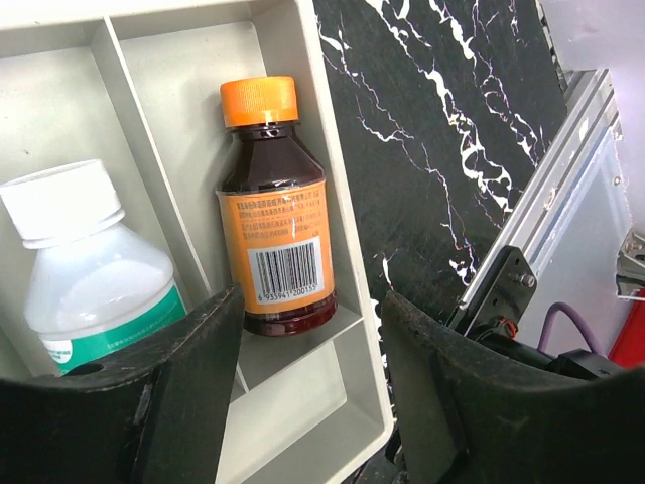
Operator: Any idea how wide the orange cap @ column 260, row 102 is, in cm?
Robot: 1.5 cm
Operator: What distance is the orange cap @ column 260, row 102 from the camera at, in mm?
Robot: 140 mm
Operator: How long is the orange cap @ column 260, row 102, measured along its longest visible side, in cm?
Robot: 2.7 cm
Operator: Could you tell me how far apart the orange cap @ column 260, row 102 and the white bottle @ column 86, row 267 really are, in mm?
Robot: 79 mm
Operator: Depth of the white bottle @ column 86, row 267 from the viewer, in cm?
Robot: 11.5 cm
